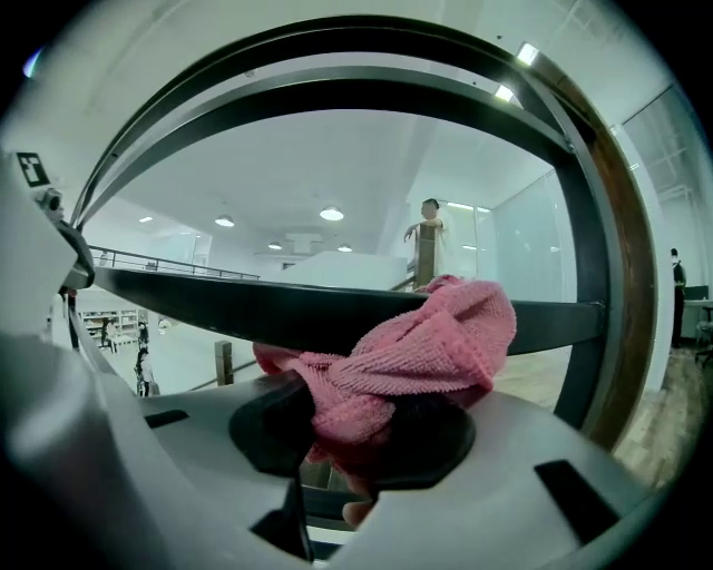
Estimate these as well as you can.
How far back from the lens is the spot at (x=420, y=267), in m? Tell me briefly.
About 1.50 metres.

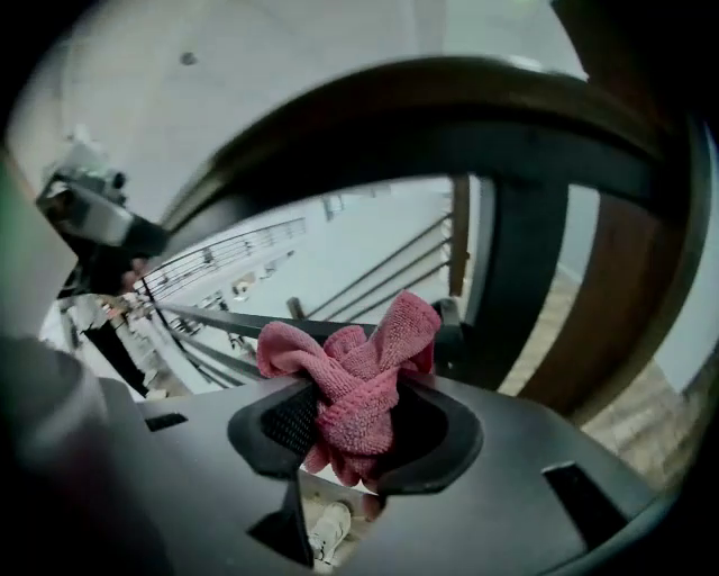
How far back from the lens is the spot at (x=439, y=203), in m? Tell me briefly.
About 1.34 metres.

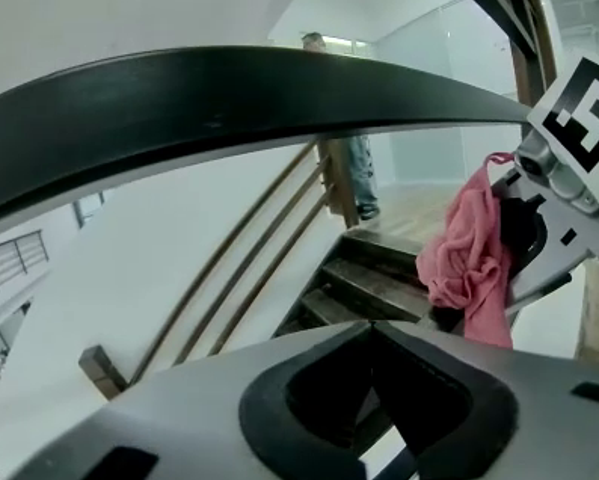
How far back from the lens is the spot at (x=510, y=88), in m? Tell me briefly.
About 1.41 metres.

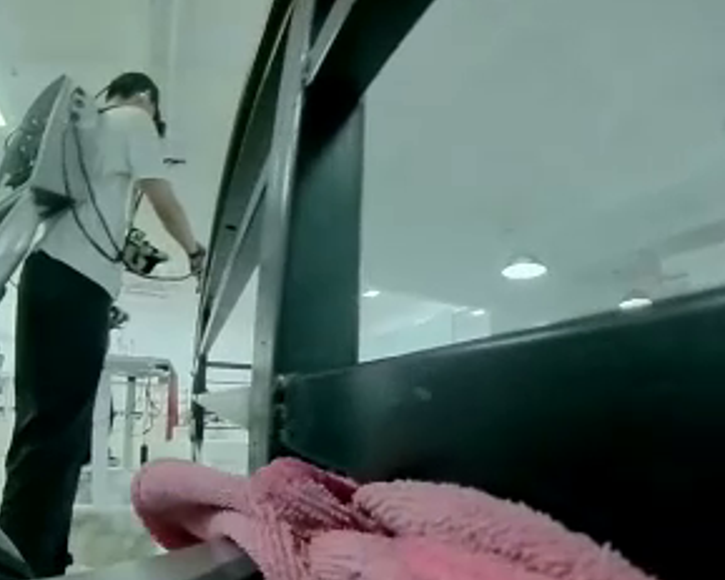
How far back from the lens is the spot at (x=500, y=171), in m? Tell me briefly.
About 4.59 metres.

